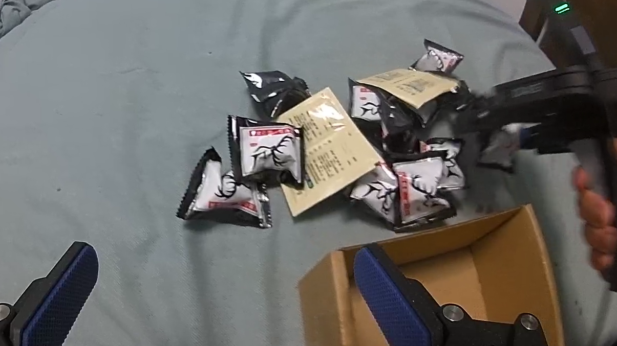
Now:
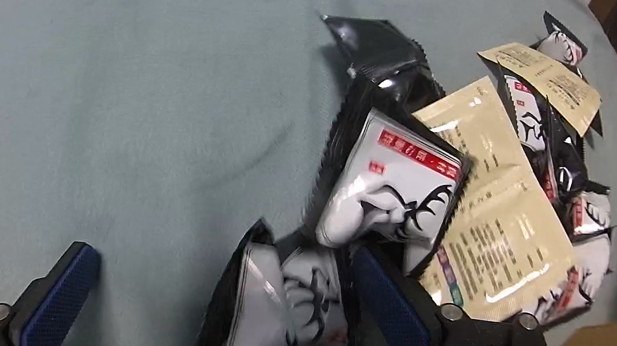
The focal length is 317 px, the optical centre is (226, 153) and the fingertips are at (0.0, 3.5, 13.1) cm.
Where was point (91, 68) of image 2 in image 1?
[133, 103]
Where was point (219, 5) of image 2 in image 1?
[197, 71]
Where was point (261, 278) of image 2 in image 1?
[212, 171]
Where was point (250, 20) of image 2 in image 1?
[212, 78]
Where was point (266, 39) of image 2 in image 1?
[220, 87]
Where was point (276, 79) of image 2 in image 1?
[224, 105]
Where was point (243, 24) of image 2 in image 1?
[209, 80]
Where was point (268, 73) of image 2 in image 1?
[220, 102]
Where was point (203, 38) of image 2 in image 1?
[188, 88]
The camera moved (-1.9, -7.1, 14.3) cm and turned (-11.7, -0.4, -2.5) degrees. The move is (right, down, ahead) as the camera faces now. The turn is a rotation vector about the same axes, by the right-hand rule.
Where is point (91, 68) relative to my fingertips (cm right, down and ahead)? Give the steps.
Same point in image 1: (133, 103)
Lens distortion: too large to triangulate
Depth by eye: about 14.5 cm
Right of the camera: about -6.8 cm
Down from the camera: about -4.3 cm
Offset = (right, down, depth) - fingertips = (-6.8, -4.3, 14.5) - (0.0, 3.5, 13.1) = (-6.8, -7.8, 1.4) cm
Would the fingertips close on that exact spot? no
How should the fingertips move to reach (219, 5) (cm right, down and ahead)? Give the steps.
Same point in image 1: (197, 71)
Lens distortion: small
Without the rotation = (197, 71) rotated by (11.7, 0.4, 2.5) degrees = (202, -4)
Shift in x = 202 - 219 = -17 px
Pixels from centre = 202 - 226 = -24 px
Depth = (focal length * move right - pixels from centre * move ahead) / shift = (317 * (-1.9) - (-24) * 14.3) / (-17) = (-602.3 - (-343.2)) / (-17) = -259.1 / (-17) = 15.2 cm
Right of the camera: about -0.3 cm
Down from the camera: about -7.7 cm
Offset = (right, down, depth) - fingertips = (-0.3, -7.7, 15.2) - (0.0, 3.5, 13.1) = (-0.3, -11.2, 2.1) cm
Would the fingertips close on that exact spot? no
